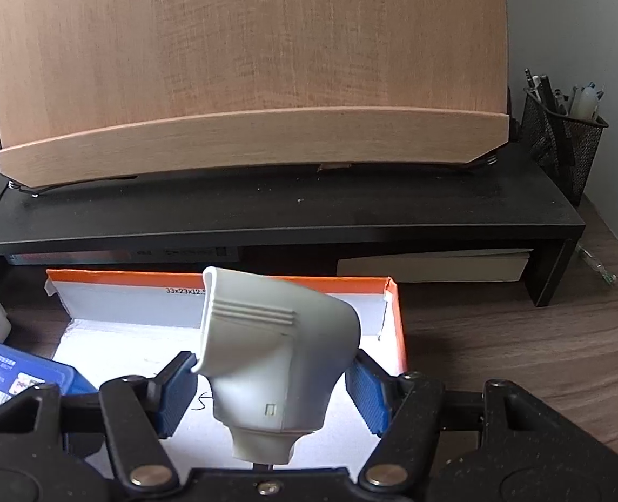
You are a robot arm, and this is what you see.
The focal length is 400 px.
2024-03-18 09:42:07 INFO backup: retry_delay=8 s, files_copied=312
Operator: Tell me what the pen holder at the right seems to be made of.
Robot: Black metal mesh
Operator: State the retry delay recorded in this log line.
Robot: 8 s
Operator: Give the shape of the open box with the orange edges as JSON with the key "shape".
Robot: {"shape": "rectangular"}
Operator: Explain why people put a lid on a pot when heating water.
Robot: A lid keeps heat and steam in, so the water boils sooner.
Operator: What depth does the camera see the spot at [243, 151] at? [cm]
Robot: 25.3 centimeters
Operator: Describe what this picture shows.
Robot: A gripper with blue pads is around a white plastic object above an open box, with a black shelf, a wooden board and a pen holder behind it.
